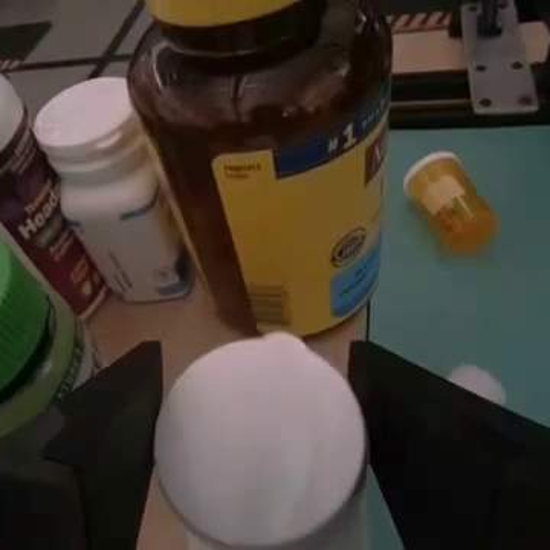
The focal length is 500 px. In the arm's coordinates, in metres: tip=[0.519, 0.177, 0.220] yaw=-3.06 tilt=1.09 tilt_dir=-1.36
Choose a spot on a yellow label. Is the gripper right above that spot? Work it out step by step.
Yellow label: pixel (292, 229)
Where the gripper would land: below the image
Offset right in the image ≈ 0.012 m
Offset up in the image ≈ 0.043 m
Image right, in the arm's axes = (cos(yaw), sin(yaw)) = (cos(-3.06), sin(-3.06)) = (-0.997, -0.082)
Image up, in the arm's axes = (-sin(yaw), cos(yaw)) = (0.082, -0.997)
Move = offset right × image right + offset up × image up = 0.012 × (-0.997, -0.082) + 0.043 × (0.082, -0.997) = (-0.008, -0.044) m
Goal = tip + move = (0.519, 0.177) + (-0.008, -0.044) = (0.511, 0.133) m
Length of the move = √((-0.008)² + (-0.044)²) = 0.045 m
Lined up (within 0.02 m)? 0.045 ≥ 0.02, so no
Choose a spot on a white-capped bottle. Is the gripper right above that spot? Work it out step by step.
White-capped bottle: pixel (257, 443)
Where the gripper would land: below the image
Offset right in the image ≈ 0.001 m
Offset up in the image ≈ -0.026 m (measured parallel to the ground, though from here the point appears above the landing spot)
Image right, in the arm's axes = (cos(yaw), sin(yaw)) = (cos(-3.06), sin(-3.06)) = (-0.997, -0.082)
Image up, in the arm's axes = (-sin(yaw), cos(yaw)) = (0.082, -0.997)
Move = offset right × image right + offset up × image up = 0.001 × (-0.997, -0.082) + (-0.026) × (0.082, -0.997) = (-0.003, 0.026) m
Goal = tip + move = (0.519, 0.177) + (-0.003, 0.026) = (0.516, 0.203) m
Length of the move = √((-0.003)² + 0.026²) = 0.026 m
Lined up (within 0.02 m)? 0.026 ≥ 0.02, so no
